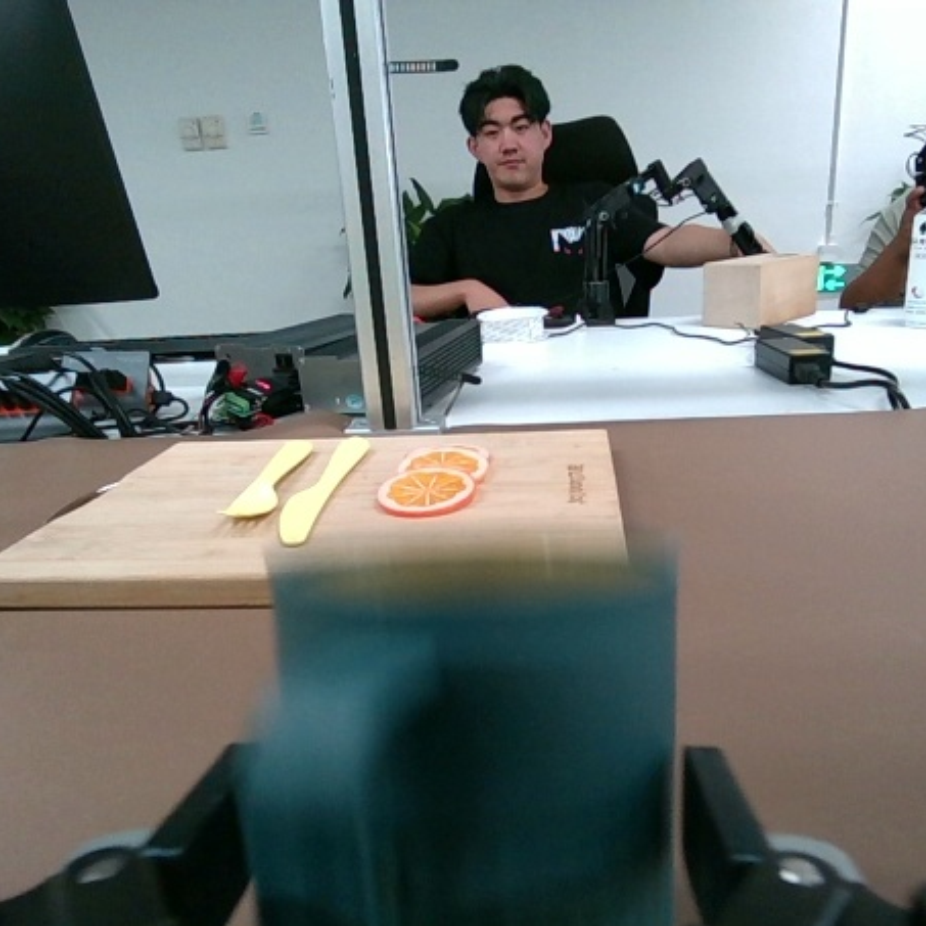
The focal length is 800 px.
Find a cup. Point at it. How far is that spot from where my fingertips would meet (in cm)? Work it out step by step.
Where the fingertips would meet: at (473, 799), depth ≈ 16.4 cm
Cup: at (456, 785), depth ≈ 11.8 cm
Forward = object depth − fingertip depth = 11.8 − 16.4 = -4.6 cm
Right of the fingertips ≈ 0.0 cm
Down from the fingertips ≈ -2.0 cm
Total distance = √(forward² + right² + down²) = √((-4.6)² + 0.0² + (-2.0)²) = 5.0 cm
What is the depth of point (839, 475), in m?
0.511
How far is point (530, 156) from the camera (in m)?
1.810
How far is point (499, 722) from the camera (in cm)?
11.8
